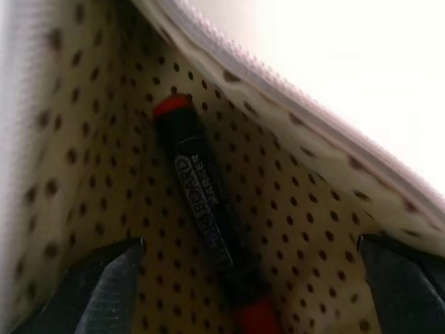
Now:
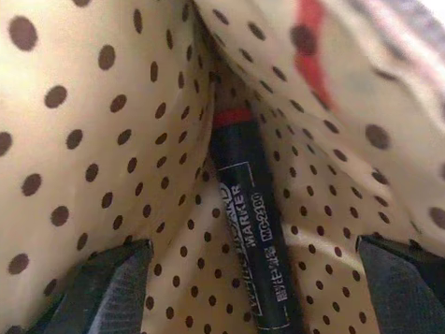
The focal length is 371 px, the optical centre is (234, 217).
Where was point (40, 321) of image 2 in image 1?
on the gripper
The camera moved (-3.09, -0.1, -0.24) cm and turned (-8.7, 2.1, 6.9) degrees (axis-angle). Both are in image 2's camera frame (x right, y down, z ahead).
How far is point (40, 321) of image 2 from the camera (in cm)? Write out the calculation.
Same point in image 1: it moves with the camera, so can't triangulate
Estimated depth ≈ 6.9 cm
